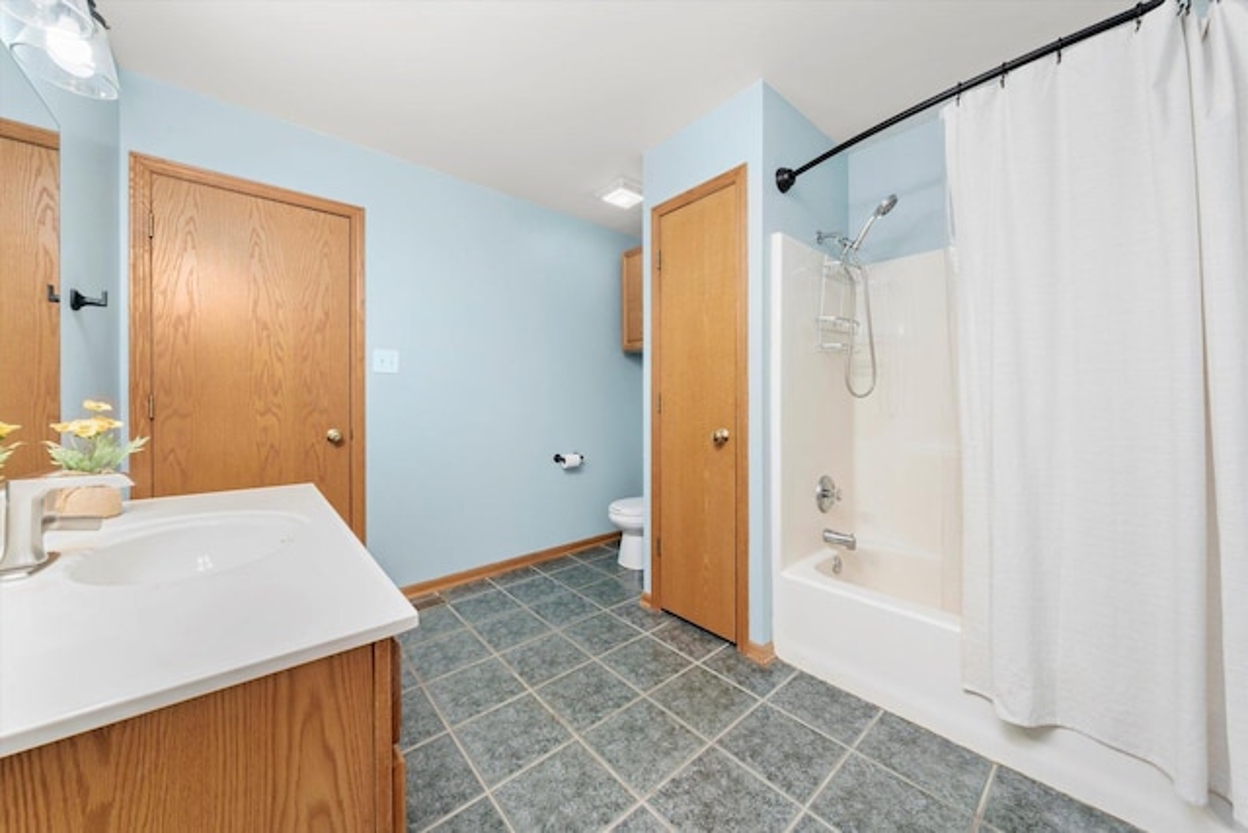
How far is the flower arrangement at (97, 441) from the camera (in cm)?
113.1
